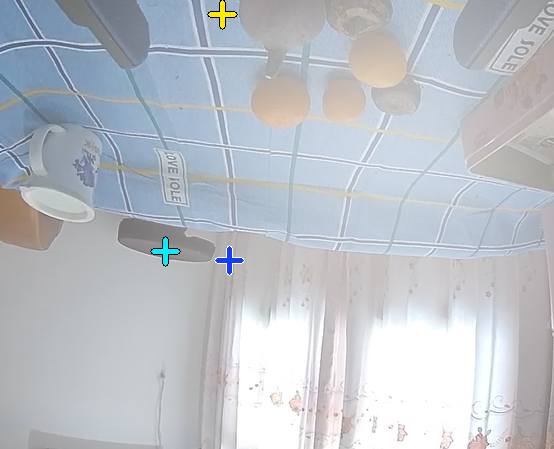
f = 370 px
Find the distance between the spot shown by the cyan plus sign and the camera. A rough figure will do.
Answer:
2227 millimeters
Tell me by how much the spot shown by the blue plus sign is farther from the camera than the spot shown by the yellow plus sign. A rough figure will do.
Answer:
2342 millimeters
